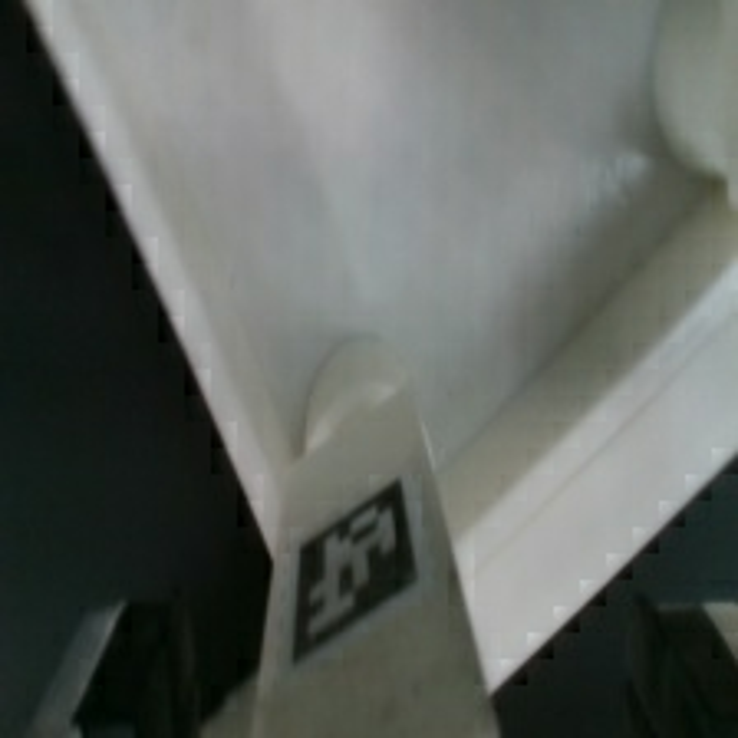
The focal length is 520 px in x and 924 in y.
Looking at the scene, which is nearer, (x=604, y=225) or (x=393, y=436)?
(x=393, y=436)

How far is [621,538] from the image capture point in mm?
139

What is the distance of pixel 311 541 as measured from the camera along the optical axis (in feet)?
0.272

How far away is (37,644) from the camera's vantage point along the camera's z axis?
158mm

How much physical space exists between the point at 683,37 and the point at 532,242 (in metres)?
0.047

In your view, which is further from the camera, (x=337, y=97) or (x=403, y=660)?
(x=337, y=97)

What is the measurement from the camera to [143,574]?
0.158 m

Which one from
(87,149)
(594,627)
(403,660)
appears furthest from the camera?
(594,627)

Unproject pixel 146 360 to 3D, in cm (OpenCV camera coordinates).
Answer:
(-6.4, 0.0, 14.7)

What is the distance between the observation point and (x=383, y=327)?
0.151 meters

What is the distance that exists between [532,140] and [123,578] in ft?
0.460

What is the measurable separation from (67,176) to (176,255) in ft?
0.140

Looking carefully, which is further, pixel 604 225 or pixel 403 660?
pixel 604 225

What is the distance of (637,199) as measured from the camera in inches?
6.04

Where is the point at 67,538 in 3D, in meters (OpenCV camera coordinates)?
(-0.090, 0.029, 0.153)

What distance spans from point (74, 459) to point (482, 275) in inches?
4.78

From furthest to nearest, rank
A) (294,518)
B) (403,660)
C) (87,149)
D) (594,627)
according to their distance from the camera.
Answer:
(594,627) → (87,149) → (294,518) → (403,660)

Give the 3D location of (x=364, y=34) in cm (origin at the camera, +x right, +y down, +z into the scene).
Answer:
(-0.3, -4.9, 13.9)

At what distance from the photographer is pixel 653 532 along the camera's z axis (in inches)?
5.53

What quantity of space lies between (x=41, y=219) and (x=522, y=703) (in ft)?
0.552

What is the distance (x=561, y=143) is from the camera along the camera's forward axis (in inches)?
5.85

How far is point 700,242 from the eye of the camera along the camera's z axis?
146mm
